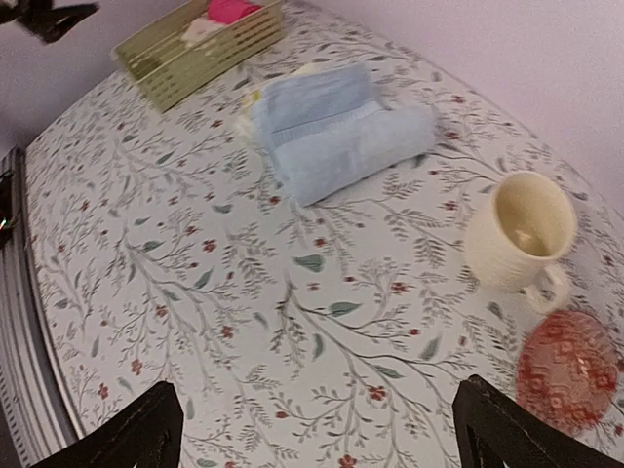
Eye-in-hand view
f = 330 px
How far left/right must the TCP travel to sit in line with the mug in mm? Tell me briefly.
For the mug: 218 mm to the right.
depth of the mug
[mm] Tell me briefly.
Around 308 mm.
